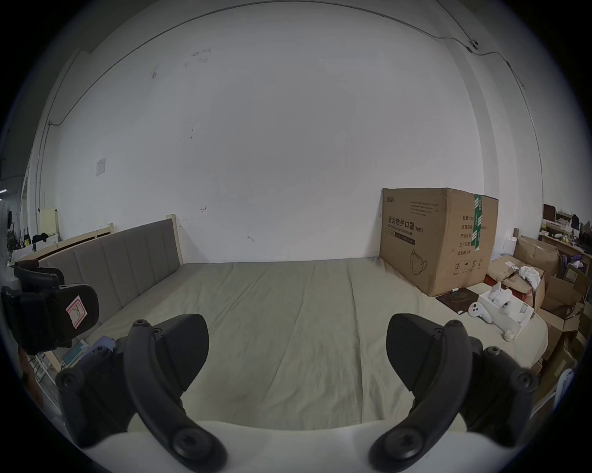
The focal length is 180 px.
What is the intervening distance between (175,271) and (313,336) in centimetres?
103.1

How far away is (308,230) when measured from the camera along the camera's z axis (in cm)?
115.1

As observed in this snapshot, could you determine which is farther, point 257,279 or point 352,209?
point 352,209

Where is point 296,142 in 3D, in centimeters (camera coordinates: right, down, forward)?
(0.6, -60.1, 101.6)

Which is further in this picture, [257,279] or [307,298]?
[257,279]

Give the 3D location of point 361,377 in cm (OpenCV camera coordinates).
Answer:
(16.5, 35.3, 32.4)

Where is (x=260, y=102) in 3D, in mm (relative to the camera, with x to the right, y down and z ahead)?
(-237, -902, 938)

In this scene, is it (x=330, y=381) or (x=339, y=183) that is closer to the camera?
(x=330, y=381)

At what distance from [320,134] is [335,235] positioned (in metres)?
0.680

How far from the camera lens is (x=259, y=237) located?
45.38 inches

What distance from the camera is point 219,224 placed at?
112.6 cm

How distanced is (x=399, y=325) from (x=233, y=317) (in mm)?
638

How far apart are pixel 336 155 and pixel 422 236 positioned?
716 mm

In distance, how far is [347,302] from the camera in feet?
2.194

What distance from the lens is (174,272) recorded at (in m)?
1.019

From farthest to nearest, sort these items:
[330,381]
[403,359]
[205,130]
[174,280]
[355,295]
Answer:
[205,130], [174,280], [355,295], [330,381], [403,359]

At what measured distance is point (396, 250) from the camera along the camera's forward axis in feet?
3.159

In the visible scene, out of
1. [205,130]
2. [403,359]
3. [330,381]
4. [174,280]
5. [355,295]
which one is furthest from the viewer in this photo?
[205,130]

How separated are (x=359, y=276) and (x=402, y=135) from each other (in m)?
1.062

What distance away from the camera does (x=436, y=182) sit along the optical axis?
1080 millimetres

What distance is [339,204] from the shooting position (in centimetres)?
112.0

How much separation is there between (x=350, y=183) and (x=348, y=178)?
35mm

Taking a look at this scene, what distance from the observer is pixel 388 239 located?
1.069 metres
